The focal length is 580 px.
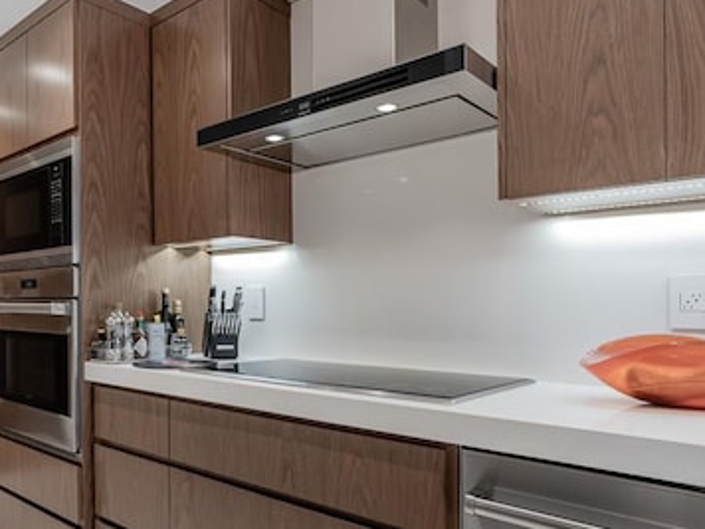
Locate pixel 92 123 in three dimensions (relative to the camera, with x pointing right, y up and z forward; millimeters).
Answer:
(-987, 530, 2092)

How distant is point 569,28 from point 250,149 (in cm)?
104

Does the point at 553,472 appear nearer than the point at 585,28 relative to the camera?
Yes

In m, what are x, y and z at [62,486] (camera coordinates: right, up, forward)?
(-1.10, -0.84, 2.00)

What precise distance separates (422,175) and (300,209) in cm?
53

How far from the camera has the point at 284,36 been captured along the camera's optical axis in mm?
2328

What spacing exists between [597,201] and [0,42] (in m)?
2.49

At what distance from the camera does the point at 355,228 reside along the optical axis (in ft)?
6.93

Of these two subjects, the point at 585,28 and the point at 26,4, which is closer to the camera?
the point at 585,28

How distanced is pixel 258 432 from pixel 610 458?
2.69ft

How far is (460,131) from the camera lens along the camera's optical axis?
1.87 m

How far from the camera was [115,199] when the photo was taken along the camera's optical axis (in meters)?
2.14

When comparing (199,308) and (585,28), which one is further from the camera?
(199,308)

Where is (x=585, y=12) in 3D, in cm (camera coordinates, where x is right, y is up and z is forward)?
(50, 55, 141)

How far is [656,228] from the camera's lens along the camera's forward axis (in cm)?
158

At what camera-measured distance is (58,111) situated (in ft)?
6.98

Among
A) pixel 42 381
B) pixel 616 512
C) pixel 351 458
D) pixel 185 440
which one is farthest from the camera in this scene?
pixel 42 381

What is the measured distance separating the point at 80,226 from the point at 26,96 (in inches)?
28.2

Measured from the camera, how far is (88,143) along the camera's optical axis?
2.07 m

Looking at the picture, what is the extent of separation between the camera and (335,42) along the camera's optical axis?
1.90 metres

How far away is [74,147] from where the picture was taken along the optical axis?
2046 millimetres

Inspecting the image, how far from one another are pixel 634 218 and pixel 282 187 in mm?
1200

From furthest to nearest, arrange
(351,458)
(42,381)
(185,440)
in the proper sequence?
1. (42,381)
2. (185,440)
3. (351,458)
